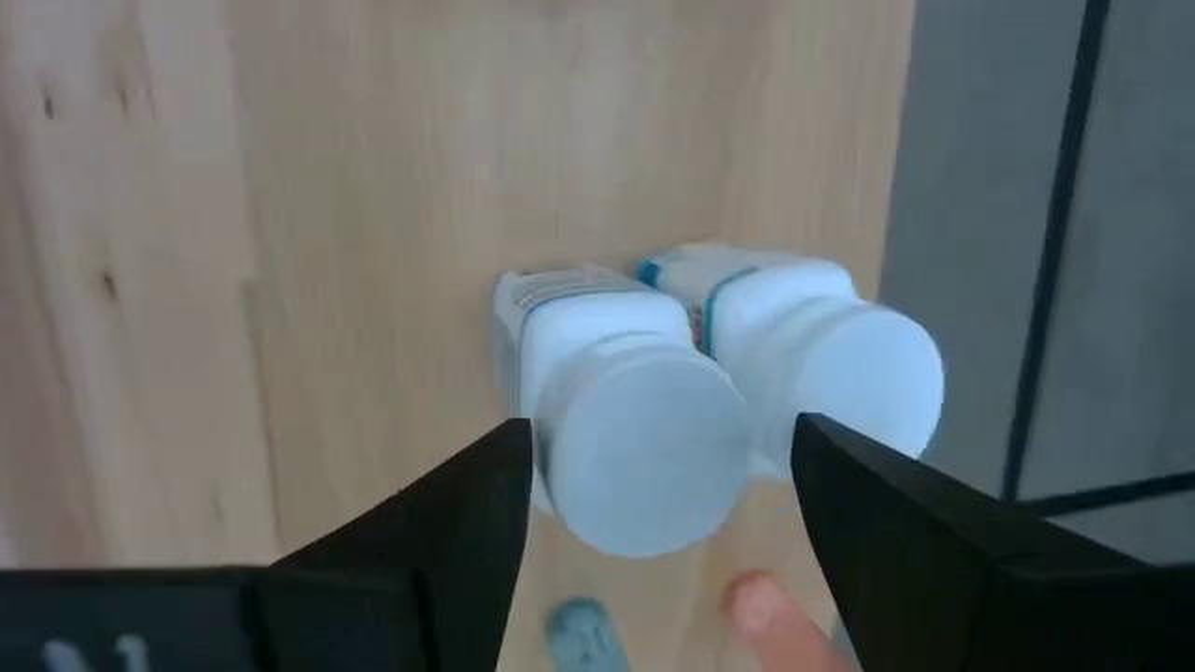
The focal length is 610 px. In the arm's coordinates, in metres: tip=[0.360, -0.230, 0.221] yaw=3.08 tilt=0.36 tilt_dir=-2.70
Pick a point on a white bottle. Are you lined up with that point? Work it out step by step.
White bottle: pixel (632, 402)
Spot straight below the gripper: (663, 444)
Error right in the picture: about -0.007 m
Error up in the picture: about 0.009 m
Picture right, in the arm's axes = (cos(yaw), sin(yaw)) = (cos(3.08), sin(3.08)) = (-0.998, 0.062)
Picture up, in the arm's axes = (-sin(yaw), cos(yaw)) = (-0.062, -0.998)
Move = error right * picture right + error up * picture up = -0.007 * (-0.998, 0.062) + 0.009 * (-0.062, -0.998) = (0.006, -0.009) m
Target = tip + move = (0.360, -0.230) + (0.006, -0.009) = (0.366, -0.239) m
Length of the move = sqrt(0.006^2 + (-0.009)^2) = 0.011 m
Lined up (within 0.02 m)? 0.011 < 0.02, so yes
